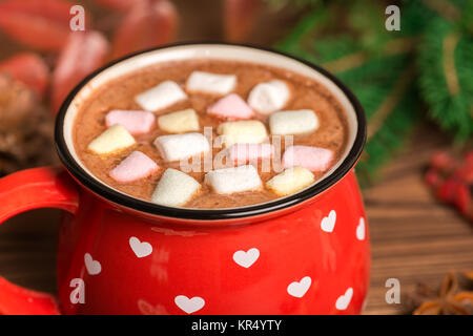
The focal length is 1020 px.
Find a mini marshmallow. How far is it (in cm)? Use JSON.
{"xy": [233, 180], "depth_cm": 28.0}
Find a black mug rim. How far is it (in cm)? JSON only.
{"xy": [208, 212], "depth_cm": 25.9}
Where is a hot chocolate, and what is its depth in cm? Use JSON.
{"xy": [211, 130], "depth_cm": 30.6}
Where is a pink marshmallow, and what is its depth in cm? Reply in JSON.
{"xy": [307, 158], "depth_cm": 29.1}
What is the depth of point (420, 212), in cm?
37.5
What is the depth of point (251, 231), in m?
0.271
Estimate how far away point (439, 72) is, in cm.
39.0
